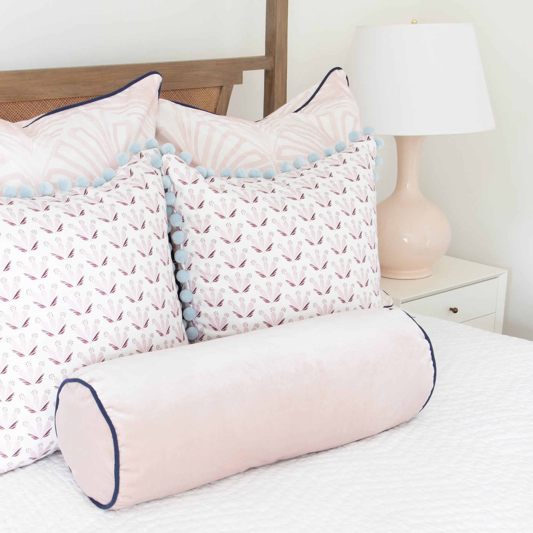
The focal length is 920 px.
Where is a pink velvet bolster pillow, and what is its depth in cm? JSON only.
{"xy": [239, 402], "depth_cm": 163.9}
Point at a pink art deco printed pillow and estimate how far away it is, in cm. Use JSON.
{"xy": [276, 242], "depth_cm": 189.9}
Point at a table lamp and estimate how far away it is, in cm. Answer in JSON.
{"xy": [411, 111], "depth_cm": 259.3}
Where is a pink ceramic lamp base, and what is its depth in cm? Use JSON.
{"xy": [410, 220], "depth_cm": 278.7}
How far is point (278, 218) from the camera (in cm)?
190.9
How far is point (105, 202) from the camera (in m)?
1.790
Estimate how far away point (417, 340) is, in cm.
184.5
